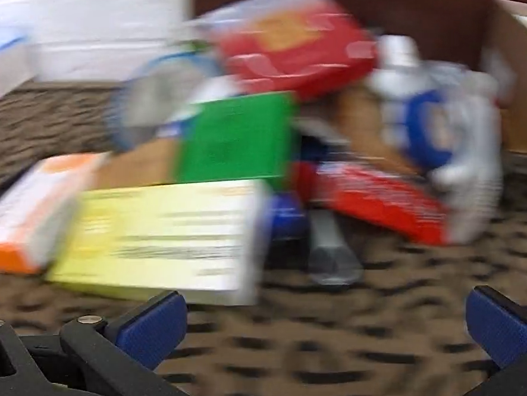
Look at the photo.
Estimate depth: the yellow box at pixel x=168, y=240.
8.7 inches.
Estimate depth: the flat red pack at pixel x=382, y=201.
11.2 inches.
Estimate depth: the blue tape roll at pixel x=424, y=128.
11.5 inches.
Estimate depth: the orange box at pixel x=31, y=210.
9.6 inches.
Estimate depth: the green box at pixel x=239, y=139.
9.9 inches.
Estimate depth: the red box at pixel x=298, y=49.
12.6 inches.
